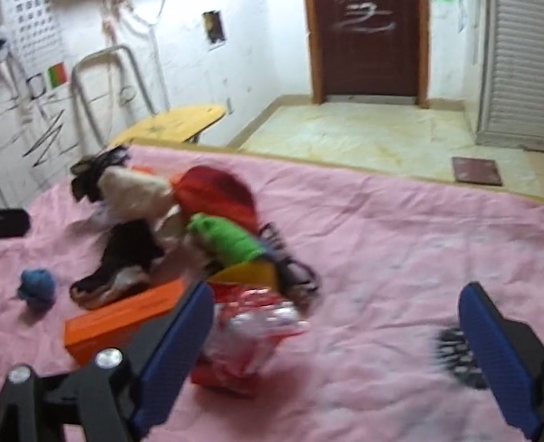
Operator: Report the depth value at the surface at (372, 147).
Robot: 198.4 cm
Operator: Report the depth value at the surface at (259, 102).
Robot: 248.1 cm
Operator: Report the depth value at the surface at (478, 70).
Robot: 165.3 cm
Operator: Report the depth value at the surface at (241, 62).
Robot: 214.5 cm
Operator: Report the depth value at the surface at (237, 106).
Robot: 216.8 cm
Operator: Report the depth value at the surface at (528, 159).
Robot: 163.0 cm
